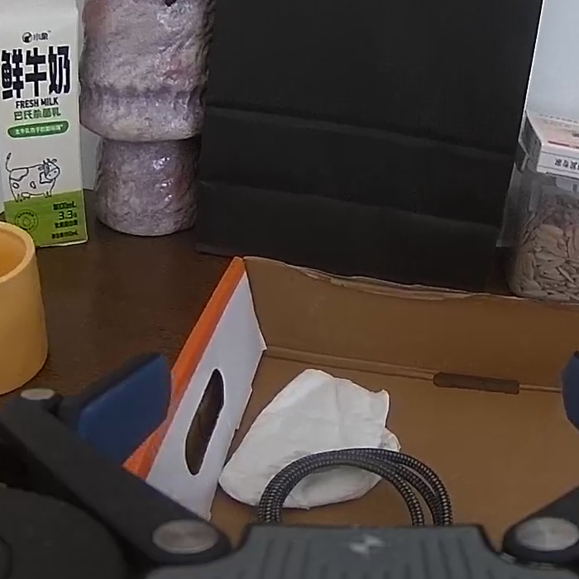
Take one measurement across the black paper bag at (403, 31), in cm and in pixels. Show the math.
Physical size ≈ 25.0 cm
Opposite edges: (217, 0), (532, 53)
Apparent size = √((532 − 217)² + (53 − 0)²) = 319 px
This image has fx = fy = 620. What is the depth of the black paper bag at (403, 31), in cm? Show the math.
Depth = focal length × physical size ÷ apparent size = 620 × 25.0 ÷ 319 = 48.6 cm
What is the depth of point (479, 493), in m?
0.308
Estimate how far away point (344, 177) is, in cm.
50.5
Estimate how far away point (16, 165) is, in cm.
44.9
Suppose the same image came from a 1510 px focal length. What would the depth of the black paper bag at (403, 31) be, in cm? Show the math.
Depth = focal length × physical size ÷ apparent size = 1510 × 25.0 ÷ 319 = 118.3 cm
